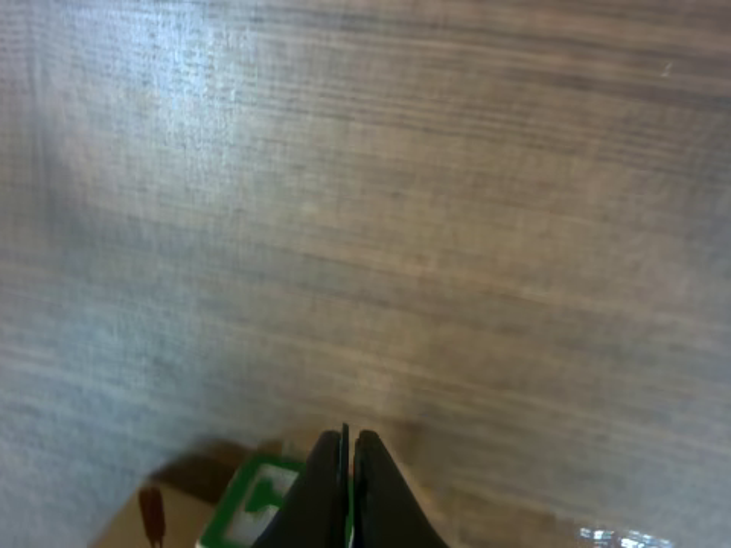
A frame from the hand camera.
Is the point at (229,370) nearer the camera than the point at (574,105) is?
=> No
